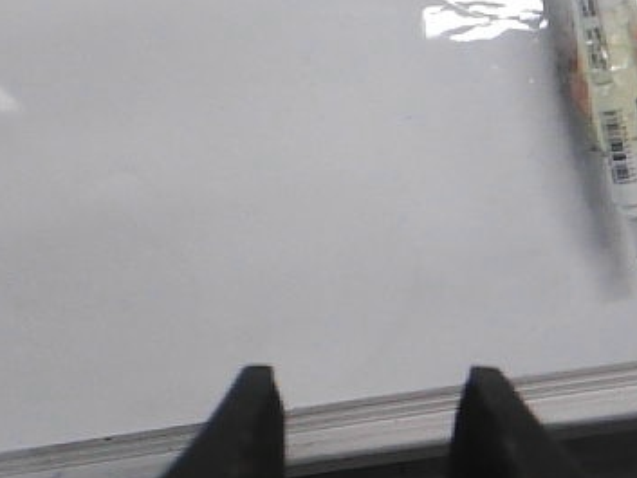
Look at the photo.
Query: At what distance from the camera does the spot at pixel (426, 321) appear? I need it in m. Number only.
Result: 0.305
Query: I want to know how far the spot at pixel (91, 58) is from the camera. I need it in m. Number only.
Result: 0.287
Query: Where along the depth axis is the spot at pixel (69, 314), counting from the camera? I need it in m. Number only.
Result: 0.308
Query: For this image, determine the depth of the spot at pixel (471, 215). I need it in m. Number only.
Result: 0.295
Query: What's the z-distance of the spot at pixel (513, 141) from the camera? I need it in m. Number only.
Result: 0.289
